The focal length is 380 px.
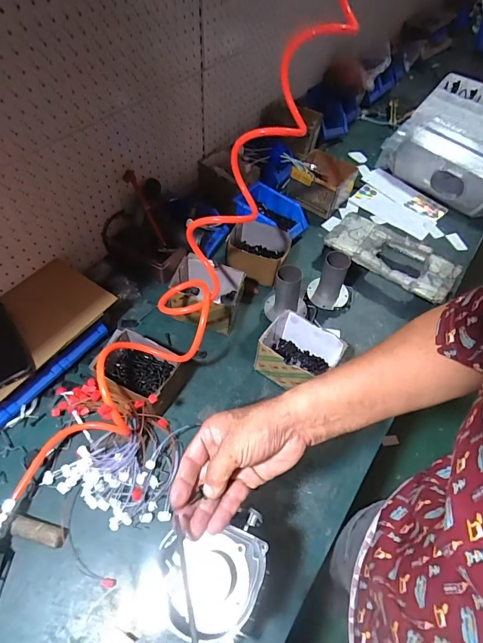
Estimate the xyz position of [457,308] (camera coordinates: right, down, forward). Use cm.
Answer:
(21.1, -1.3, 37.1)

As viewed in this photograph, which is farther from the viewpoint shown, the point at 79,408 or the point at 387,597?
the point at 79,408

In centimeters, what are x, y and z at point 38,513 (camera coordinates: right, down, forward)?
(-32.1, 30.5, 60.4)

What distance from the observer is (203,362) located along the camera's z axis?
0.791 meters

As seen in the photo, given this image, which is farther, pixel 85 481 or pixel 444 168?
pixel 444 168

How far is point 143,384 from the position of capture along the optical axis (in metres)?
0.707

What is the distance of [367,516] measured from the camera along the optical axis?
59.8 centimetres

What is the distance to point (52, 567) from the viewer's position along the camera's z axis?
1.880 feet

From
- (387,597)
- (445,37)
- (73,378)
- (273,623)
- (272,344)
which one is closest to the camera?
(387,597)

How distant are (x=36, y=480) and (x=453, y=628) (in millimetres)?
622

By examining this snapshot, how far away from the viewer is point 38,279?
0.773m

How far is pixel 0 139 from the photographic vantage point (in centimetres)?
58.4

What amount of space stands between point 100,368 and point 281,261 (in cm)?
45.1

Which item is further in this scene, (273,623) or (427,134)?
(427,134)

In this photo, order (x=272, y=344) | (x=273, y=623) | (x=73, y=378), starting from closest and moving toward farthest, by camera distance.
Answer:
(x=273, y=623) → (x=73, y=378) → (x=272, y=344)

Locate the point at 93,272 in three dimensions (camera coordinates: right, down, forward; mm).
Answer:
(-342, -115, 882)

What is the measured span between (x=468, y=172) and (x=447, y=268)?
37.6 cm

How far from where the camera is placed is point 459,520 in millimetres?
233

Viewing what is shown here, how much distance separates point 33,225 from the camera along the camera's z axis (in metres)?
0.714

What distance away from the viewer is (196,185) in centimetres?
104.7

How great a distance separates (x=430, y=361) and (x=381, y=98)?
160.8cm

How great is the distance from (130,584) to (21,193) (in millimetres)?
660

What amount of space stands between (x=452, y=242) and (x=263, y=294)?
0.598 metres
